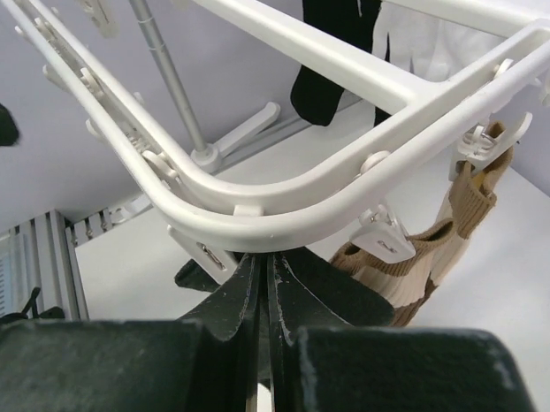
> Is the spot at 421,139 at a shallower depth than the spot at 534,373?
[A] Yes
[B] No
A
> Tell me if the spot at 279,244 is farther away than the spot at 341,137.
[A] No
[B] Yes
A
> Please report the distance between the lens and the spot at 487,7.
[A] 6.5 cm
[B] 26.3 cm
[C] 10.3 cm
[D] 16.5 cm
D
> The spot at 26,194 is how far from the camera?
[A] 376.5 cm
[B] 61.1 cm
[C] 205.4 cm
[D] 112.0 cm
B
